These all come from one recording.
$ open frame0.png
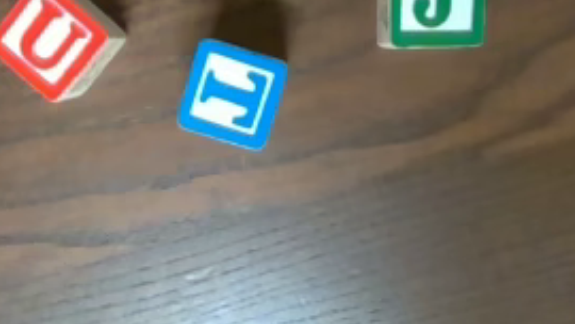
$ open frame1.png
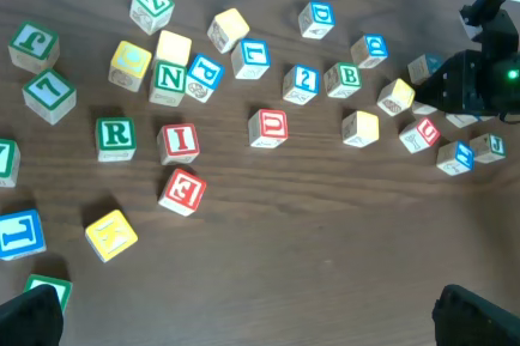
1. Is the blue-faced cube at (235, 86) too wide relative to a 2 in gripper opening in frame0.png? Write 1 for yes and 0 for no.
0
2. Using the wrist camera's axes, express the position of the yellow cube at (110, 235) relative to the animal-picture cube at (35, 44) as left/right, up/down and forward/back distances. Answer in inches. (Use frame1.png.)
3 in right, then 6 in down, then 1 in back
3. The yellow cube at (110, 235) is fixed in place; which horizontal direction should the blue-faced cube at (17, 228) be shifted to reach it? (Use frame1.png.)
Right
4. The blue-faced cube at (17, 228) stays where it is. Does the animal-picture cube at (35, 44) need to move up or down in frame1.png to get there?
Down
